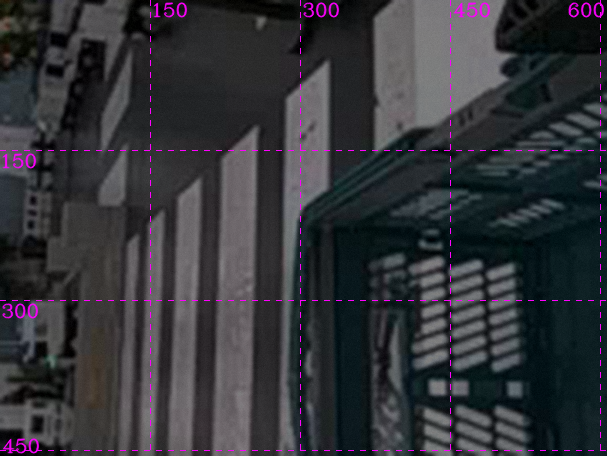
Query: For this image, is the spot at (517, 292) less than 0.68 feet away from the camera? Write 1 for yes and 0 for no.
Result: 0
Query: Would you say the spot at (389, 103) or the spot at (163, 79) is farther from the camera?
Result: The spot at (163, 79)
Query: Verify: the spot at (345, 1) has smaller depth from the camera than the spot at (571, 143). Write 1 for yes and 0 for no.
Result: 0
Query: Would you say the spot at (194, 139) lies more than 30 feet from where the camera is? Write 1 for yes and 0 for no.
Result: 0
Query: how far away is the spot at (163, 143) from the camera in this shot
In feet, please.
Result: Roughly 17.2 feet
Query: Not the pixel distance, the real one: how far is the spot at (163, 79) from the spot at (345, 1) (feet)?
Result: Roughly 10.2 feet
